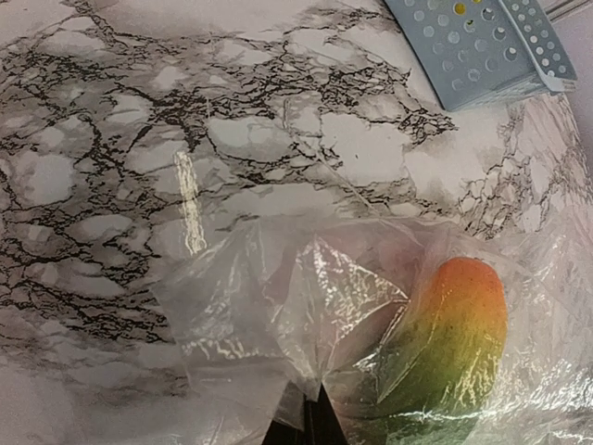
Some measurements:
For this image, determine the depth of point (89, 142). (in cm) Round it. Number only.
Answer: 10
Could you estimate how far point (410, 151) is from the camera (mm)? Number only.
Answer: 182
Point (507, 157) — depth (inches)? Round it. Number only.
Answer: 10
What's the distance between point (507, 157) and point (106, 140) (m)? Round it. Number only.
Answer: 0.31
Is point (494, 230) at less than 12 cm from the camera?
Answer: No.
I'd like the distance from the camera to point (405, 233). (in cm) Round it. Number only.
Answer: 17
